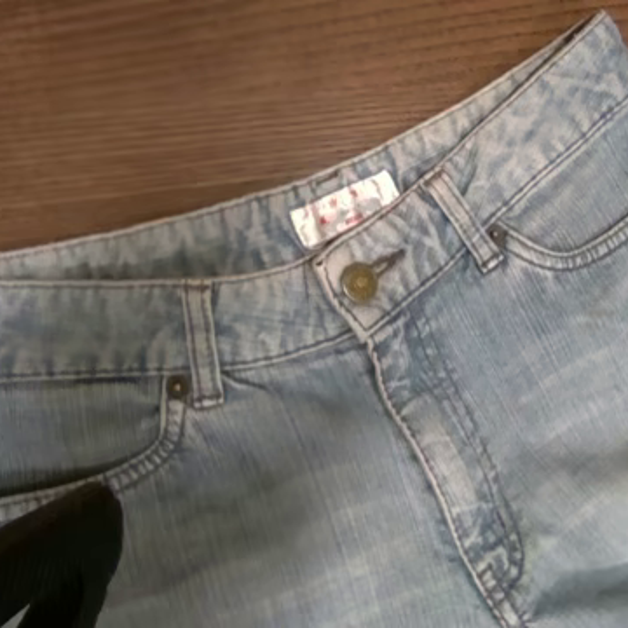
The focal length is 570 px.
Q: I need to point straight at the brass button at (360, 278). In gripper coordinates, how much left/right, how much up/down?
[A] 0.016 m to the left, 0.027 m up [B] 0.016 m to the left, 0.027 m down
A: [B]
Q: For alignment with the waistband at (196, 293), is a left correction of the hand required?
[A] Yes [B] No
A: [A]
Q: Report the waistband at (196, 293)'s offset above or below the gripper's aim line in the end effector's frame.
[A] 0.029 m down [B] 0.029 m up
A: [A]
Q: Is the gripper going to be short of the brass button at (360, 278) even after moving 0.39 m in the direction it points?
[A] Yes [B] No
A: [B]
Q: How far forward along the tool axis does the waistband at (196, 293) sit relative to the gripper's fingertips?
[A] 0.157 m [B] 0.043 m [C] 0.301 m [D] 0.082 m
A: [A]
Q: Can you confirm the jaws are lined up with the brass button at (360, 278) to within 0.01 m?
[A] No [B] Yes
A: [A]
